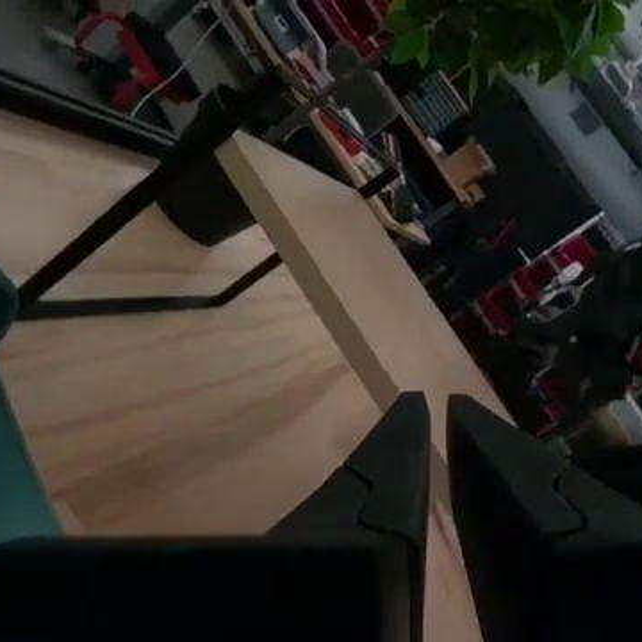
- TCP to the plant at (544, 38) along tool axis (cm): 37.5
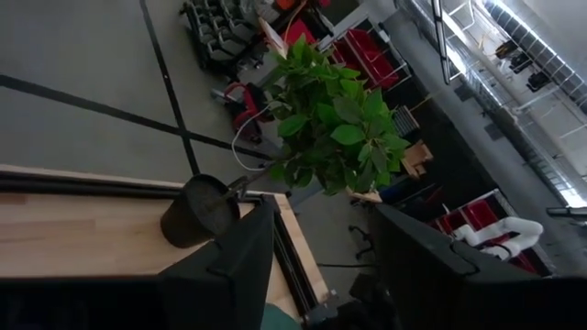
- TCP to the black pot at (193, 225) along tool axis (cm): 32.3
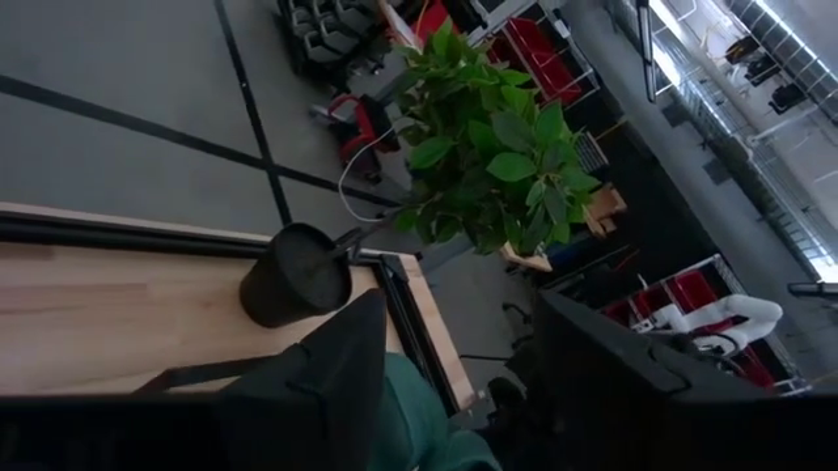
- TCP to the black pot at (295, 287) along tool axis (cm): 33.2
